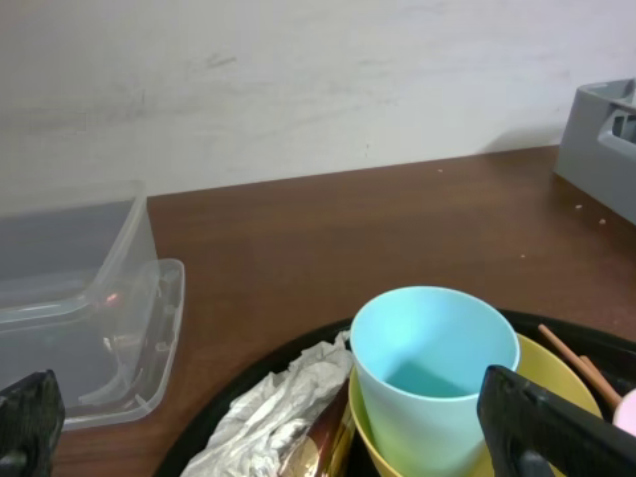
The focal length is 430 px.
I need the distance from the fingertips to the yellow bowl at (542, 369). Roughly is fine. Reply in plain English. The gap from the gripper tips to the yellow bowl at (542, 369) is around 21 cm.
Which do the jaws come closer to, the small black tray at (634, 365) or the light-blue cup at (433, 335)? Reply in plain English. Measured against the small black tray at (634, 365) and the light-blue cup at (433, 335), the gripper tips sit closer to the light-blue cup.
